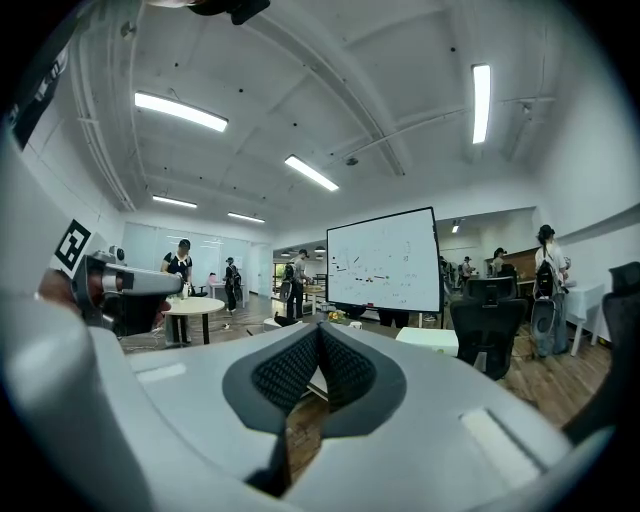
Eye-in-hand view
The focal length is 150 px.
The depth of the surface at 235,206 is 16.5 feet.
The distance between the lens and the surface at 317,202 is 15.5 feet.
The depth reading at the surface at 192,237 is 13.3 feet.
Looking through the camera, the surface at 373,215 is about 11.3 feet away.
